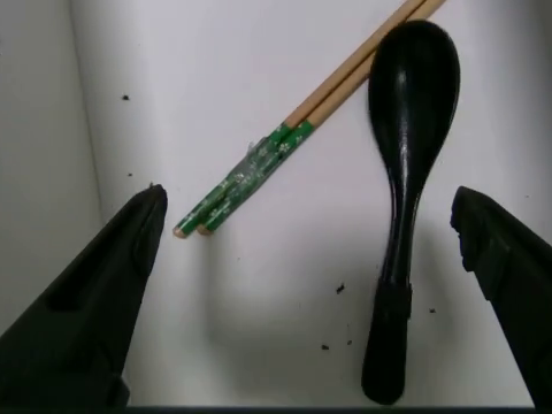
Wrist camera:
Looking through the camera, the black spoon located at [408, 173] is about 5.9 in away.
Of pixel [521, 335] and pixel [395, 202], the one with the larger depth is pixel [395, 202].
Measured from the camera, pixel [432, 81] is 5.7 in away.
The black spoon located at [408, 173] and pixel [481, 246] sit about 2.1 in from each other.
Pixel [465, 137] is at a depth of 6.3 in.
The camera's distance to pixel [506, 275] comes out to 3.7 in.
The real-world distance between pixel [506, 275] and pixel [432, 81] is approximately 3.3 in.
Comparing how far pixel [481, 246] and pixel [276, 17] are from the camera, the nearer is pixel [481, 246].
